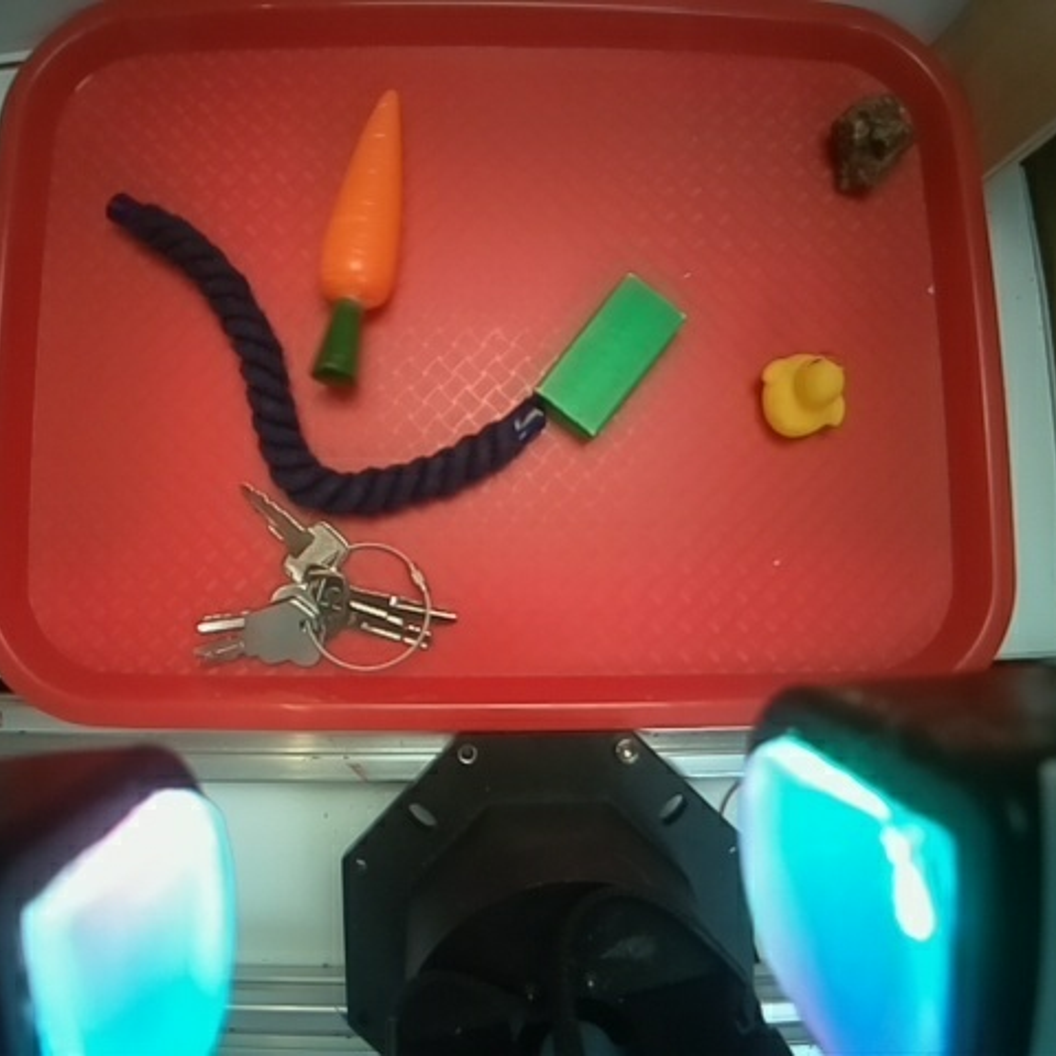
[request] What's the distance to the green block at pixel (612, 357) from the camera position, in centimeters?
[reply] 27.8 centimeters
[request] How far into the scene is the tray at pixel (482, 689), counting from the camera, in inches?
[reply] 10.7 inches
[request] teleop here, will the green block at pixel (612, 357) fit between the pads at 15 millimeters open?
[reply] no
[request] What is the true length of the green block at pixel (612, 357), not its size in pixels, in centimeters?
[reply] 6.2 centimeters
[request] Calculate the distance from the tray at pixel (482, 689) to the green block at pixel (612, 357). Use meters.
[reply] 0.136 meters
